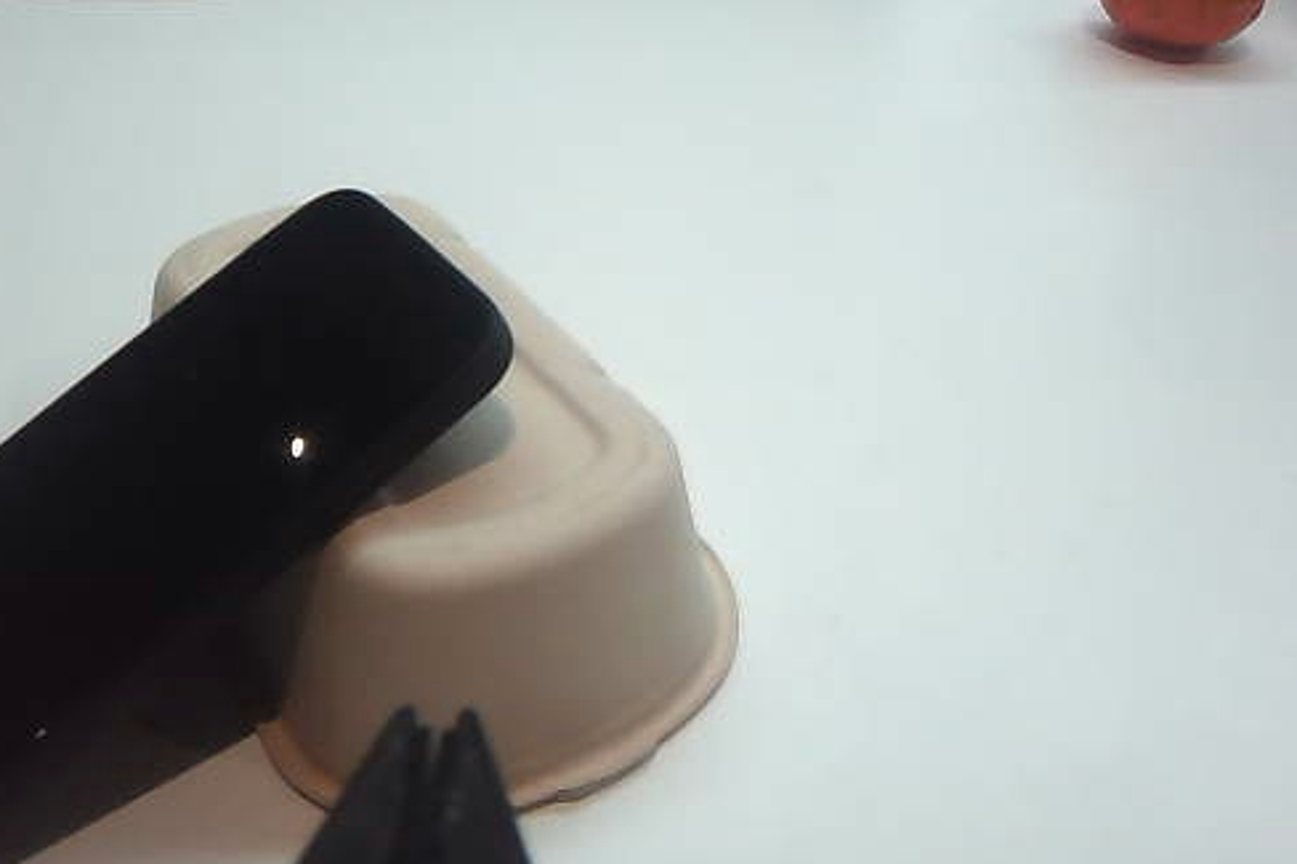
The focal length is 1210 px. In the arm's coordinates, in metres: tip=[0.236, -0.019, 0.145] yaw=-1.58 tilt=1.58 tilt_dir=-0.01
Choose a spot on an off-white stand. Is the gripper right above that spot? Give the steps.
Off-white stand: at (540, 588)
Going straight down, the gripper lands: below the image
Error right in the image ≈ 0.008 m
Error up in the image ≈ 0.113 m
Image right, in the arm's axes = (cos(yaw), sin(yaw)) = (cos(-1.58), sin(-1.58)) = (-0.009, -1.000)
Image up, in the arm's axes = (-sin(yaw), cos(yaw)) = (1.000, -0.009)
Move = error right · image right + error up · image up = 0.008 · (-0.009, -1.000) + 0.113 · (1.000, -0.009) = (0.113, -0.009) m
New position = tip + move = (0.236, -0.019) + (0.113, -0.009) = (0.349, -0.028) m
Length of the move = √(0.113² + (-0.009)²) = 0.113 m
Lined up (within 0.02 m)? 0.113 ≥ 0.02, so no
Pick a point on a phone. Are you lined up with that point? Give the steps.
Phone: at (136, 533)
Going straight down, the gripper lands: below the image
Error right in the image ≈ -0.074 m
Error up in the image ≈ 0.118 m
Image right, in the arm's axes = (cos(yaw), sin(yaw)) = (cos(-1.58), sin(-1.58)) = (-0.009, -1.000)
Image up, in the arm's axes = (-sin(yaw), cos(yaw)) = (1.000, -0.009)
Move = error right · image right + error up · image up = -0.074 · (-0.009, -1.000) + 0.118 · (1.000, -0.009) = (0.119, 0.073) m
New position = tip + move = (0.236, -0.019) + (0.119, 0.073) = (0.355, 0.054) m
Length of the move = √(0.119² + 0.073²) = 0.140 m
Lined up (within 0.02 m)? 0.140 ≥ 0.02, so no
